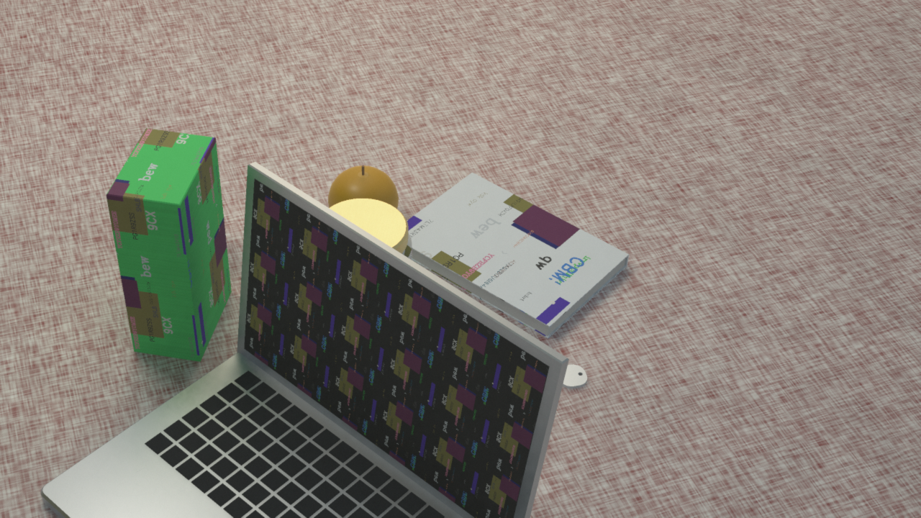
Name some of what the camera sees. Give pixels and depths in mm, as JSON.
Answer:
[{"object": "book", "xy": [512, 254], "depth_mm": 1230}]

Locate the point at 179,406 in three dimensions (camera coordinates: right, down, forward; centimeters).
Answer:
(-23.4, 12.2, 107.5)

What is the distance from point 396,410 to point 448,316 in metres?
0.119

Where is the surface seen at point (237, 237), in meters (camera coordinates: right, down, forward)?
(-0.216, -0.021, 1.255)

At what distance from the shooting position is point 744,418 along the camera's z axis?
1.108 m

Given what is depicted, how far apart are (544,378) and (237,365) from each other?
1.107 ft

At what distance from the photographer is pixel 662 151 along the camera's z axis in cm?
138.9

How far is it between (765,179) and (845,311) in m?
0.202

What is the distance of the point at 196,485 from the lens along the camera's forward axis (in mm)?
1013

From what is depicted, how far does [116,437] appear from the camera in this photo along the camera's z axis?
104.7 cm

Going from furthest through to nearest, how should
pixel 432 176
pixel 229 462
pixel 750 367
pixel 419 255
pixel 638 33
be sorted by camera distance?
pixel 638 33, pixel 432 176, pixel 419 255, pixel 750 367, pixel 229 462

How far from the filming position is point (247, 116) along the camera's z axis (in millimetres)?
1404

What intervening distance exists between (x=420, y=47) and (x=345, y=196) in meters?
0.358

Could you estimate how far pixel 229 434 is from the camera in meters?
1.053

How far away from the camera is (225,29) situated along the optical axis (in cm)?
153.4

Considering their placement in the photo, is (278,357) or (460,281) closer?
(278,357)

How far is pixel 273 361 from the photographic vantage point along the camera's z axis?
3.586ft

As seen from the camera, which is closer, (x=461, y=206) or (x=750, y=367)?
(x=750, y=367)
